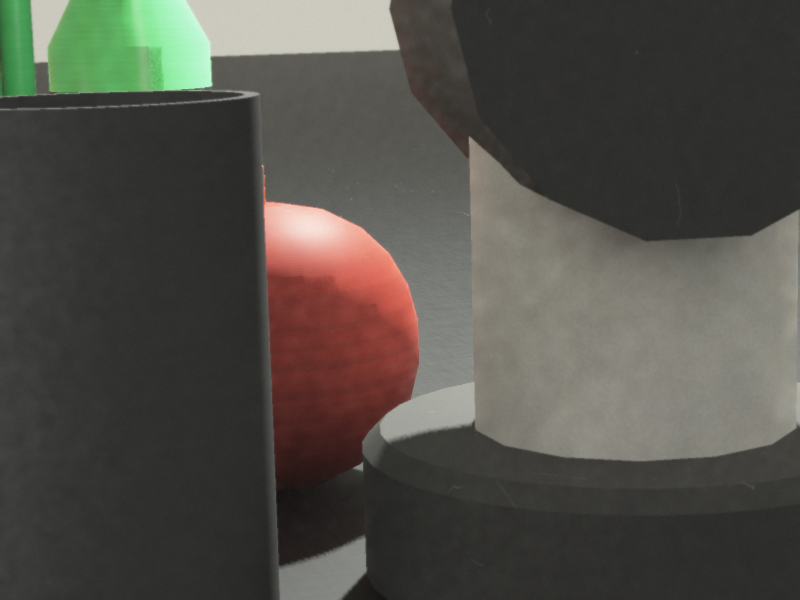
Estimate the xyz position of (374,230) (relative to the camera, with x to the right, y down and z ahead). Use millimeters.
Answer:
(-14, -39, 1007)

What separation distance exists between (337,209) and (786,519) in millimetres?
799

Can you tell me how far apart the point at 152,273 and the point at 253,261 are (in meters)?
0.03

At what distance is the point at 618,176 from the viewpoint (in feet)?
1.07

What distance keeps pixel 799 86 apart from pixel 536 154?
5.1 cm

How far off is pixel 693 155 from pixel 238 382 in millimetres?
98

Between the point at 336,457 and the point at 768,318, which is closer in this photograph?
the point at 768,318

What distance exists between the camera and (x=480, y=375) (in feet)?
1.23

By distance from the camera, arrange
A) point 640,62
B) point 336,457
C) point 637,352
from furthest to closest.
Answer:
point 336,457 > point 637,352 > point 640,62

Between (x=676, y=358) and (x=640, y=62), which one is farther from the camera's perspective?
(x=676, y=358)

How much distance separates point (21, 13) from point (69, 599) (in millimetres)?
1184

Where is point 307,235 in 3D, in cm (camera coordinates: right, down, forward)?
(-2.3, -1.6, 44.5)

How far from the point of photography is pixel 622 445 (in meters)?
0.35

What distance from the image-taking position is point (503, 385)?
0.36 metres

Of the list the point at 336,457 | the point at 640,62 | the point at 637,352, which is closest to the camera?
the point at 640,62

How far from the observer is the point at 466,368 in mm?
618

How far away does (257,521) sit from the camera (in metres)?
0.35

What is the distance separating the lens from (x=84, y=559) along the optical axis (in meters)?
0.34

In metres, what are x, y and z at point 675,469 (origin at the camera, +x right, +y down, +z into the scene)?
(0.053, 0.033, 0.344)

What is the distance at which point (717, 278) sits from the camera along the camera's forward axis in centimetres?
34.7

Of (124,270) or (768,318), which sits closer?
(124,270)

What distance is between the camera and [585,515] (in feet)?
1.08

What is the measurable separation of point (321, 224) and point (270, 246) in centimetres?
1.9
